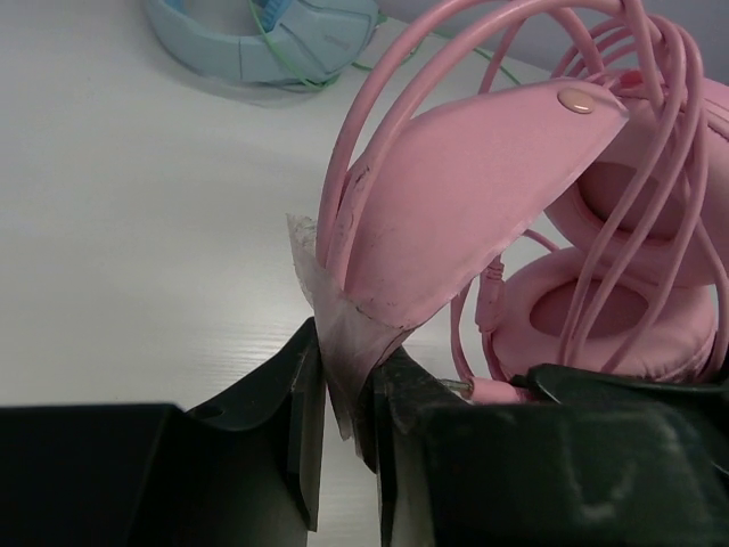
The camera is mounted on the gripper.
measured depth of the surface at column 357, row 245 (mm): 114
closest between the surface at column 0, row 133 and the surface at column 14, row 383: surface at column 14, row 383
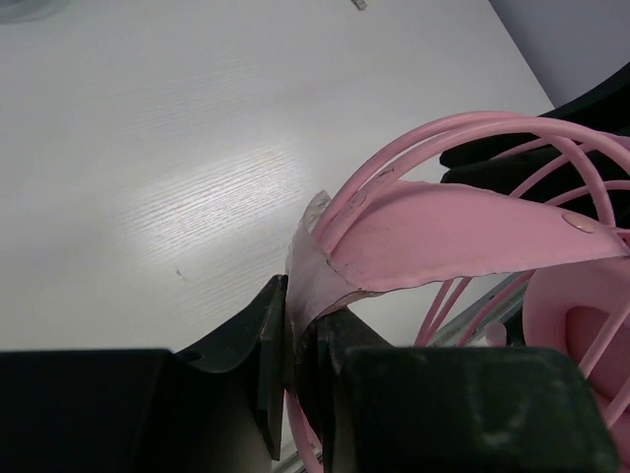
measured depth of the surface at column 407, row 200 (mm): 121
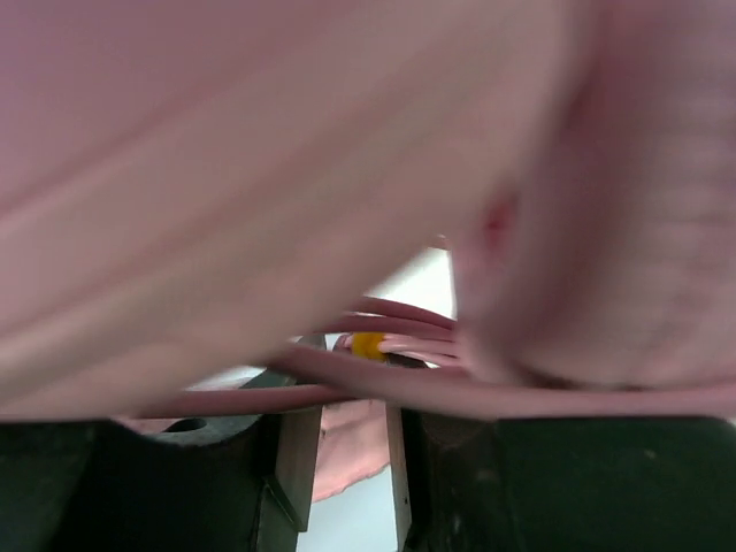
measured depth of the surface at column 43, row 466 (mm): 32
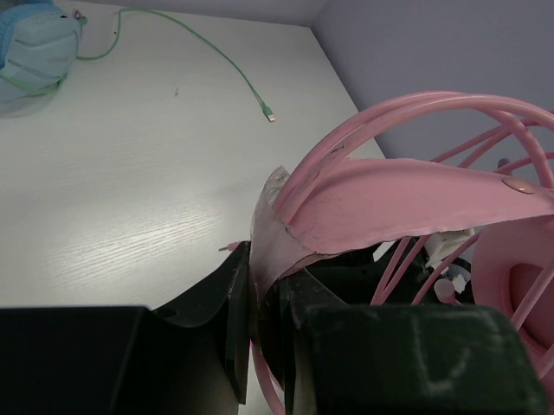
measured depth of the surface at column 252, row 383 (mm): 445
